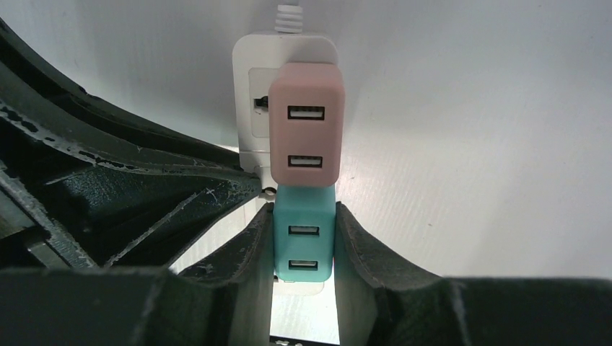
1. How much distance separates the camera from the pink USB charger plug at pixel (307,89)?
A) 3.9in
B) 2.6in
A
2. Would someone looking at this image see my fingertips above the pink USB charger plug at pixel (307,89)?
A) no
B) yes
A
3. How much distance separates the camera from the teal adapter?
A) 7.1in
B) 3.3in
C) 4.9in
C
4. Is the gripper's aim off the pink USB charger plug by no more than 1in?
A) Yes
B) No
B
